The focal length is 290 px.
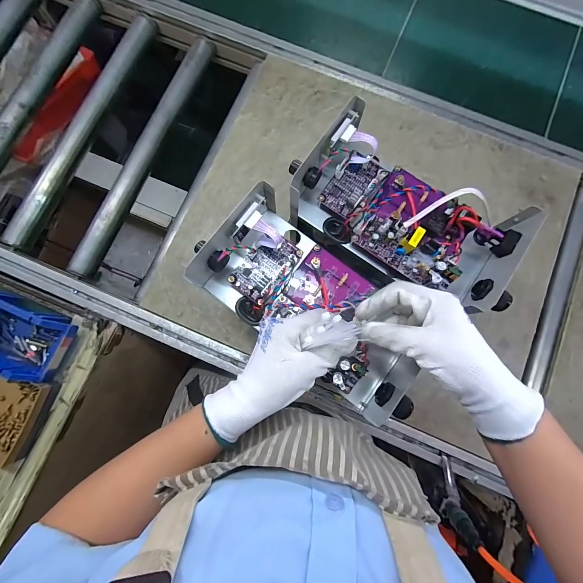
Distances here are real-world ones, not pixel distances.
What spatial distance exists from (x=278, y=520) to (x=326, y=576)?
1.50 inches

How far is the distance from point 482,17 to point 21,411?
1.22 metres

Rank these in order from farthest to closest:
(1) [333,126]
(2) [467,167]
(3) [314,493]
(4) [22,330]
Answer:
(2) [467,167], (4) [22,330], (1) [333,126], (3) [314,493]

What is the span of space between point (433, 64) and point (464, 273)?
1.721 ft

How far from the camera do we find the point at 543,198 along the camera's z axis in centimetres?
58.4

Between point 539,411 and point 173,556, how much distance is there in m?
0.27

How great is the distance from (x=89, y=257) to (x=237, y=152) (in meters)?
0.37

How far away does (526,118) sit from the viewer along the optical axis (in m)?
0.63

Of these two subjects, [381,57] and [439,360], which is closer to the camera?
[439,360]

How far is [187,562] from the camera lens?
0.545 ft

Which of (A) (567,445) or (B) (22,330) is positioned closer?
(A) (567,445)

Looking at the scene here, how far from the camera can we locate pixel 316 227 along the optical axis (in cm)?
42.7

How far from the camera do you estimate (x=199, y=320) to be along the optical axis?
0.54 m

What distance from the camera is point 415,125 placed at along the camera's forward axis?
2.013 ft

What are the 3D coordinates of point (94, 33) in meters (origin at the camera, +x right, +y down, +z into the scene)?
(-0.836, -1.095, 1.246)

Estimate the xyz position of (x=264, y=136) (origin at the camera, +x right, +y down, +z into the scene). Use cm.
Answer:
(-5.6, -32.3, 61.2)

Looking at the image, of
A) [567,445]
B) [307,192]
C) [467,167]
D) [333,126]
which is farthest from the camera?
[467,167]

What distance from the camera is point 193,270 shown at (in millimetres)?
350

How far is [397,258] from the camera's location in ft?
1.30

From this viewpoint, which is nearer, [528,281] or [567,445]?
[567,445]

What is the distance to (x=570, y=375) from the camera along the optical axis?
0.54m

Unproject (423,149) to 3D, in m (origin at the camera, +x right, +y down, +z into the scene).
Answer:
(0.274, -0.294, 0.607)

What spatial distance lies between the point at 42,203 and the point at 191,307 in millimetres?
416
